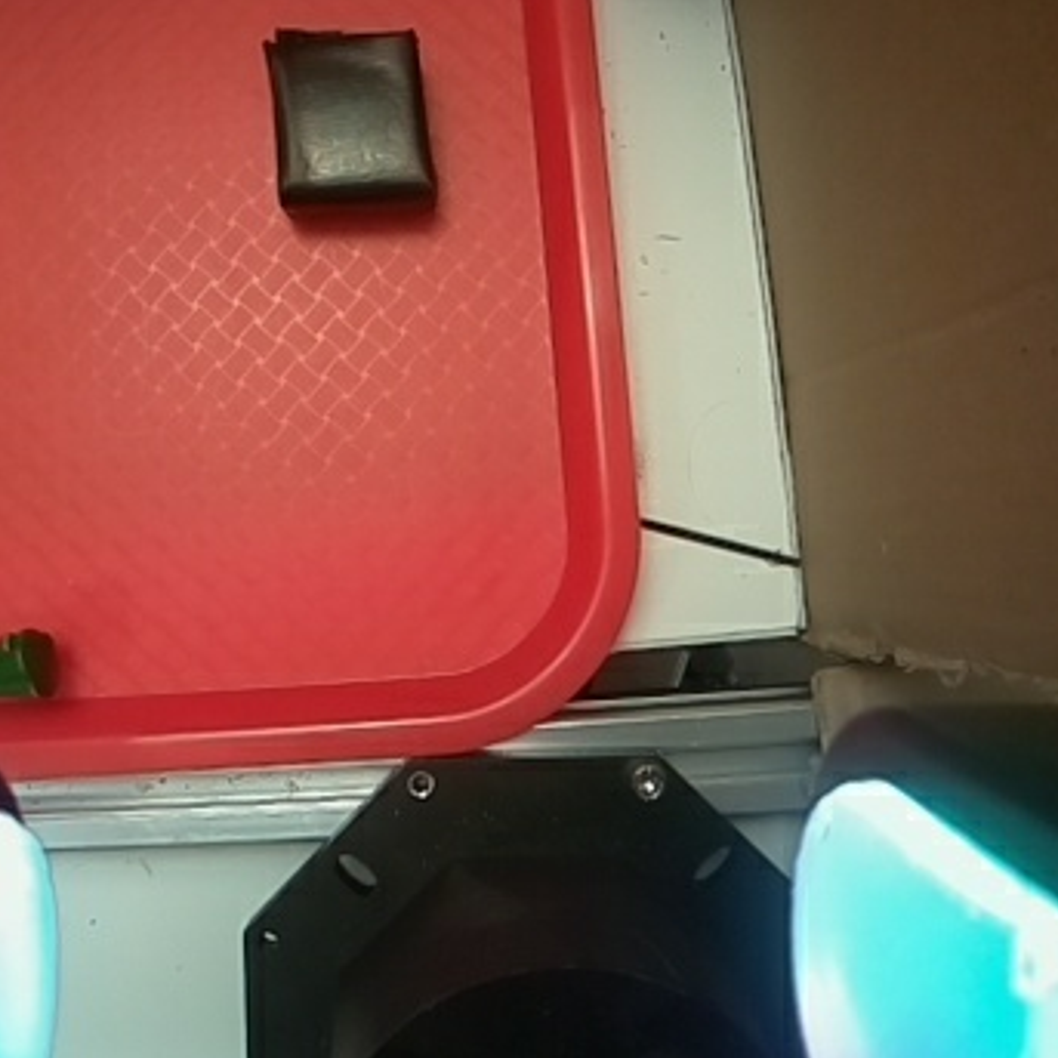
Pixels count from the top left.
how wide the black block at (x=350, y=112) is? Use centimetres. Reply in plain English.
Width-wise, the black block at (x=350, y=112) comes in at 4.4 centimetres.
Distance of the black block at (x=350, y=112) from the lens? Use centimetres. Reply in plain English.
The picture puts the black block at (x=350, y=112) at a depth of 30.2 centimetres.
